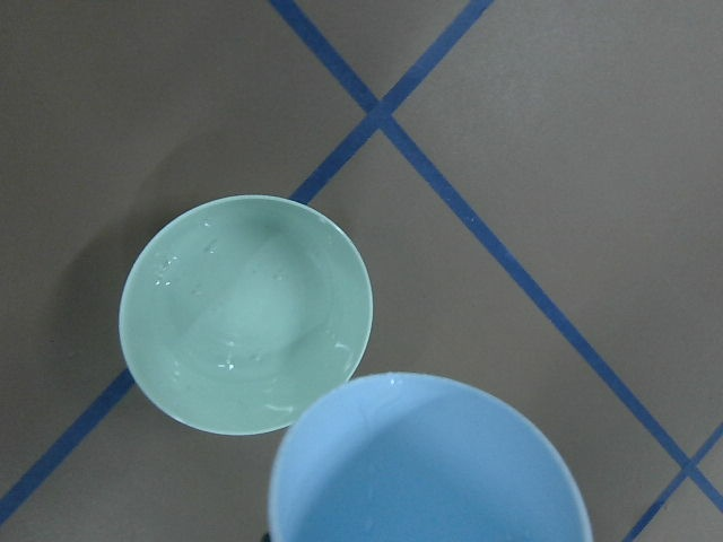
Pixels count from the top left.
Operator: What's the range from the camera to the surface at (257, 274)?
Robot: 11.3 in
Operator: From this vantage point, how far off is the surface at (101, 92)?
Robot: 10.1 in
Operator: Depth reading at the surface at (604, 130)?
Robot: 13.6 in
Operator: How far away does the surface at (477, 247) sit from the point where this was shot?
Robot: 13.0 in
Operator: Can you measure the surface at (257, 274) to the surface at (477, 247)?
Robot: 5.5 in
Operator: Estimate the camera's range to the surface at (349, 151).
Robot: 11.8 in
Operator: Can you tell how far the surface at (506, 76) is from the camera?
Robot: 12.5 in
